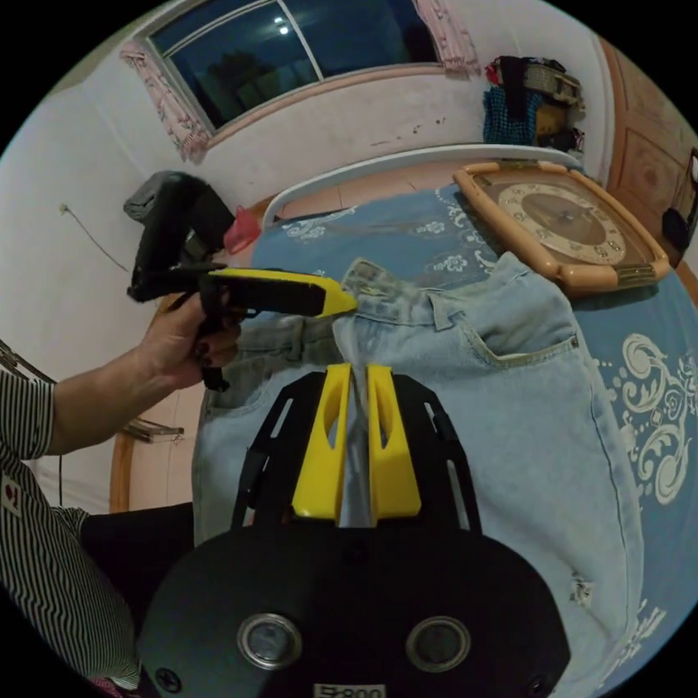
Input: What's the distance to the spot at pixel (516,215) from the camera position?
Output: The spot at pixel (516,215) sits about 39 centimeters away.
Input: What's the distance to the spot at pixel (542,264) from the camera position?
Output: The spot at pixel (542,264) sits about 27 centimeters away.
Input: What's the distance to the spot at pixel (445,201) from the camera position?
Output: The spot at pixel (445,201) sits about 53 centimeters away.
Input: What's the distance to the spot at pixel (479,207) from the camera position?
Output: The spot at pixel (479,207) sits about 39 centimeters away.
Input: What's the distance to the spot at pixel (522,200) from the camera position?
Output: The spot at pixel (522,200) sits about 41 centimeters away.
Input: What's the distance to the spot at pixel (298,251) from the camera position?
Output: The spot at pixel (298,251) sits about 59 centimeters away.
